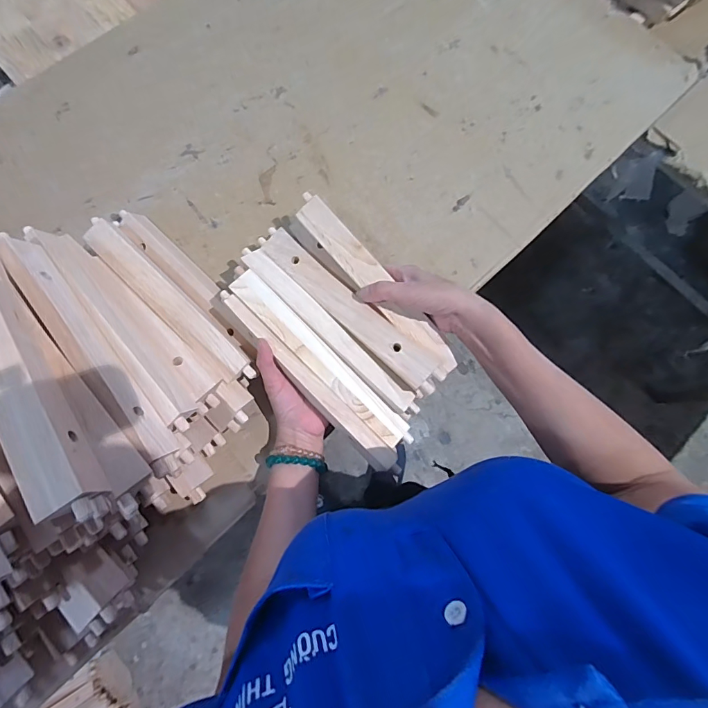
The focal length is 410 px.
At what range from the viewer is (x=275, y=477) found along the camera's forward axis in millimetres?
437

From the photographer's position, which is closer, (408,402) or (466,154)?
(408,402)

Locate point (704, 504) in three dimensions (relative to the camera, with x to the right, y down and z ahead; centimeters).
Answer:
(22.4, 9.5, 29.9)

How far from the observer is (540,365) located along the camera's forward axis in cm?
41.1

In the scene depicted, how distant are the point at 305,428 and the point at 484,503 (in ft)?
0.755

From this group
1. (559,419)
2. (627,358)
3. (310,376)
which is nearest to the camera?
(559,419)

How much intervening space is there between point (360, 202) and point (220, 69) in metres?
0.296

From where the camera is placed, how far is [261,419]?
19.20 inches

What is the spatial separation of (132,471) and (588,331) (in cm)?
137.7

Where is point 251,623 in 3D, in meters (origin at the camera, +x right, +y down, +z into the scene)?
(-0.060, 0.154, 0.243)

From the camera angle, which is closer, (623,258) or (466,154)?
(466,154)

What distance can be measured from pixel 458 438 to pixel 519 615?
1125mm

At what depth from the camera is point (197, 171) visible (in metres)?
0.535

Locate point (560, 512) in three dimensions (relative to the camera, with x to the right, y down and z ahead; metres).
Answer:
(0.118, 0.091, 0.259)

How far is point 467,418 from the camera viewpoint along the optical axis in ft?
4.320

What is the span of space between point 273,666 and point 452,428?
3.696 ft

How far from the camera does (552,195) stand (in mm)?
581

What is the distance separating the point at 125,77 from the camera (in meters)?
0.544

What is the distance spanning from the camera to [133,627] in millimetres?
1102

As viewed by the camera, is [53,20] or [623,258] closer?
[53,20]

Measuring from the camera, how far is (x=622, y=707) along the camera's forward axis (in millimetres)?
153

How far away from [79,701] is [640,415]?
5.504ft

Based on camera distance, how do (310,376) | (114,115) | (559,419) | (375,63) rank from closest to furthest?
(559,419), (310,376), (114,115), (375,63)
